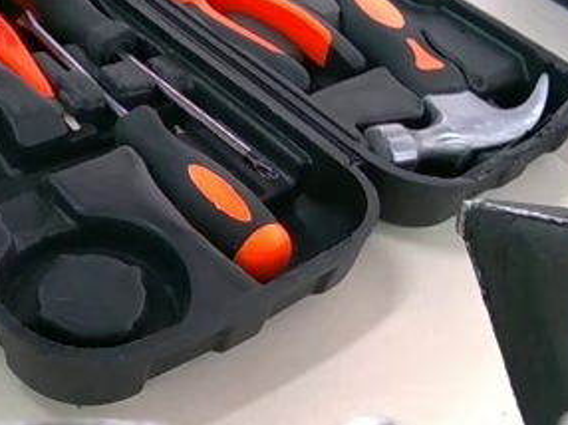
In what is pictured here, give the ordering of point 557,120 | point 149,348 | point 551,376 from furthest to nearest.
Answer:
point 557,120, point 149,348, point 551,376

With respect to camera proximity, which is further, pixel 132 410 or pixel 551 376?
pixel 132 410

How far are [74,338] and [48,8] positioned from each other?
0.582ft

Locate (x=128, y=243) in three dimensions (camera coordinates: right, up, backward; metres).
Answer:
(-0.050, -0.010, -0.248)

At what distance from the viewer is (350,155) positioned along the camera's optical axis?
0.29m

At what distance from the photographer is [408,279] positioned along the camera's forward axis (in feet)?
0.95

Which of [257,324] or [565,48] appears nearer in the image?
[257,324]

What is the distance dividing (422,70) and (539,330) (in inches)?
10.94

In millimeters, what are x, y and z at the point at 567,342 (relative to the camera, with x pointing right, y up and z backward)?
(28, -13, -85)

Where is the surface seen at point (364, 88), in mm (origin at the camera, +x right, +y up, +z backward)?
(33, 53, -339)

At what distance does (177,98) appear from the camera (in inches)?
12.26

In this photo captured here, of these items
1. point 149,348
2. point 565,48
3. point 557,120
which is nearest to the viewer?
point 149,348

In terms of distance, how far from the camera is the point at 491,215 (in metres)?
0.10

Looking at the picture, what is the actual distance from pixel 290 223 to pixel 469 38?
6.47 inches

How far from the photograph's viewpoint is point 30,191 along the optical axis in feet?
0.85

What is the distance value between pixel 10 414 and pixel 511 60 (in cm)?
28.3

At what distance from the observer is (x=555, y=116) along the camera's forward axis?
0.34 meters

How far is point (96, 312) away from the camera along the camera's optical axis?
0.23 m

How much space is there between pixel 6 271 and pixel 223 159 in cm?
9.6

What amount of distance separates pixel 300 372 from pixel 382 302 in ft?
0.15

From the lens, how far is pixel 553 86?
377 millimetres

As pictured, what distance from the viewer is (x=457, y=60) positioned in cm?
37.8
